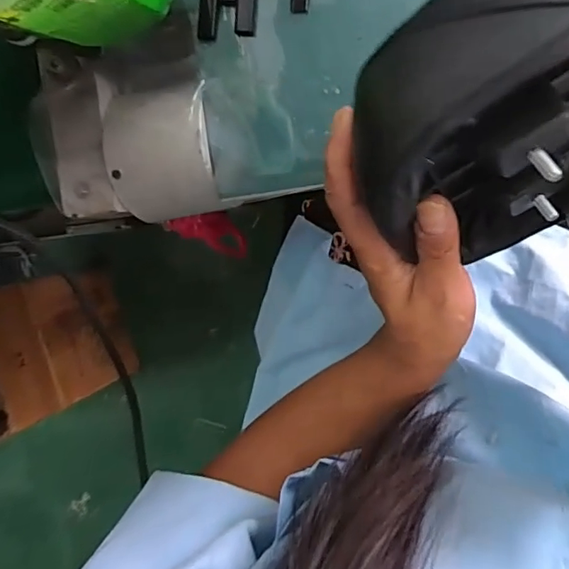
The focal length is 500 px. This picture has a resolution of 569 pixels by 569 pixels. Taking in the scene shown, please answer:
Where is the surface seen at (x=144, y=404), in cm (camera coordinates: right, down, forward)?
(-29.8, 25.3, 118.2)

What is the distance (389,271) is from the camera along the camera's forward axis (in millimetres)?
237

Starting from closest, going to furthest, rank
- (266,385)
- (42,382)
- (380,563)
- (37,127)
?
1. (380,563)
2. (37,127)
3. (266,385)
4. (42,382)

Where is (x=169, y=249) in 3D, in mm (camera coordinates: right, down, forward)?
(-244, -86, 1135)

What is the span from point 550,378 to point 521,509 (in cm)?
18.8

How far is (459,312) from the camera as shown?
0.238 meters

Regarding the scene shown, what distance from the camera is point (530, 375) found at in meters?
0.387

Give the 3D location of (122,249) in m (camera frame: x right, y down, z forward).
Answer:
(-0.335, -0.085, 1.105)

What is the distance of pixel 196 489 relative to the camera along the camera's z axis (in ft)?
1.057

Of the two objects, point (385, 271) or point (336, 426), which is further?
point (336, 426)

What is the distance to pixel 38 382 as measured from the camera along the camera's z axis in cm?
96.3

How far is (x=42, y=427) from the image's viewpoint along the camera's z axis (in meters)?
1.403

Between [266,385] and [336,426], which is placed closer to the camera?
[336,426]

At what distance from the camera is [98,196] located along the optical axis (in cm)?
34.9

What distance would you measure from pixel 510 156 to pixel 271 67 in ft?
0.620

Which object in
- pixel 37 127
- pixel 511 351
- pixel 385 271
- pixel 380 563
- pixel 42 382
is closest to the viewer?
pixel 380 563

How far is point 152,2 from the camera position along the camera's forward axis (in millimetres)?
268

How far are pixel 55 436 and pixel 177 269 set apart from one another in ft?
2.033

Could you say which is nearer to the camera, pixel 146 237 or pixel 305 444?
pixel 305 444

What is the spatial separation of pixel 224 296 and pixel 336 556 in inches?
38.95

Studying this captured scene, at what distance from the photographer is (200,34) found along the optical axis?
0.314 m

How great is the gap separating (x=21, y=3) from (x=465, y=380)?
0.345m

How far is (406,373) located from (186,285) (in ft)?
3.079
